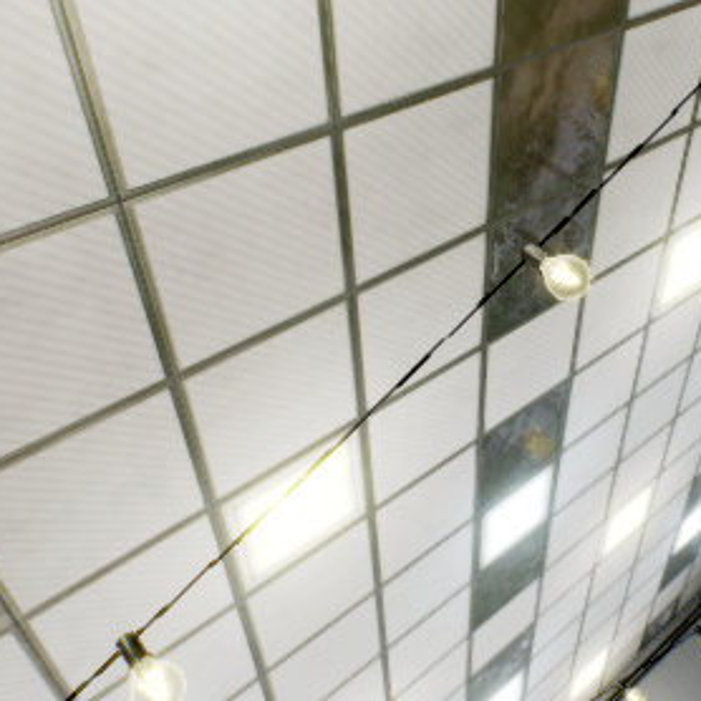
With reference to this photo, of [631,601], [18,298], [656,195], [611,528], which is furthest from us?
[631,601]

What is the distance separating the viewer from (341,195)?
3.52 m

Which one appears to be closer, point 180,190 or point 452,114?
point 180,190

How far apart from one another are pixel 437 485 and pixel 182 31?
140 inches

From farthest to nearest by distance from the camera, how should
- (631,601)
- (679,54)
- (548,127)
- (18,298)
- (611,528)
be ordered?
(631,601) → (611,528) → (679,54) → (548,127) → (18,298)

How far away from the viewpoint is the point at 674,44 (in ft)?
14.0

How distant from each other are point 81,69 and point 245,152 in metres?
0.67

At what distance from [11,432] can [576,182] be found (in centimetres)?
304

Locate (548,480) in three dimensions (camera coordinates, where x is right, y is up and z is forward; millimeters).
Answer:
(1652, -1055, 6552)

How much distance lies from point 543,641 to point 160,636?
550 cm

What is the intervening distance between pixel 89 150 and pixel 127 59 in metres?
0.32

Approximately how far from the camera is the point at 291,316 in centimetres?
377

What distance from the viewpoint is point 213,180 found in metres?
3.13

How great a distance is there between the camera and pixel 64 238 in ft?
9.67

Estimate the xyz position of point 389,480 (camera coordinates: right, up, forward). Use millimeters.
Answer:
(279, -776, 5069)

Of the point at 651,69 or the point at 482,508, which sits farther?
the point at 482,508

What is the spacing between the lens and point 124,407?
11.6 ft

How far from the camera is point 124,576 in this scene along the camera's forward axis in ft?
13.6

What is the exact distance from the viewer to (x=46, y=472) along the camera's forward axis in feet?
11.5

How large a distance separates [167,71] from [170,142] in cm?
26

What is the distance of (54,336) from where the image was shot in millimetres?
3159

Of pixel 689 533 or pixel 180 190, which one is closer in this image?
pixel 180 190

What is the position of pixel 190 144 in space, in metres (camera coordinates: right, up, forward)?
(-0.54, 0.74, 2.99)
